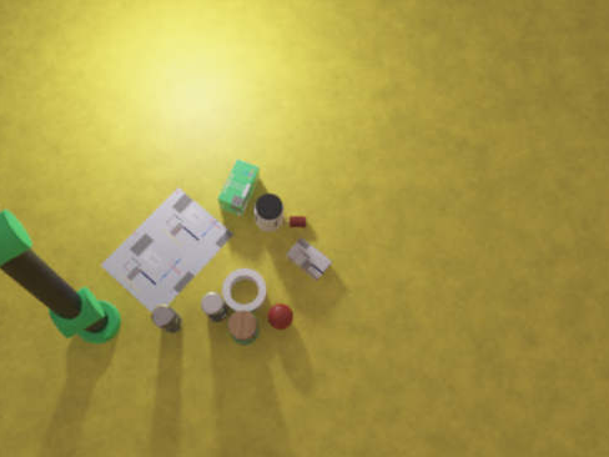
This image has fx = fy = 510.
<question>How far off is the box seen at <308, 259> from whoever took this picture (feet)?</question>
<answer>4.4</answer>
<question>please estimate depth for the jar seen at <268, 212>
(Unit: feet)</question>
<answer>4.3</answer>
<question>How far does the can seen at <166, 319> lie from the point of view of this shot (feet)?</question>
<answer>3.9</answer>
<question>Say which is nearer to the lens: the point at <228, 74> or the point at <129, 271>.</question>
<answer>point at <129, 271></answer>
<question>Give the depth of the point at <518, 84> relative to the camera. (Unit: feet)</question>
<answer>5.3</answer>
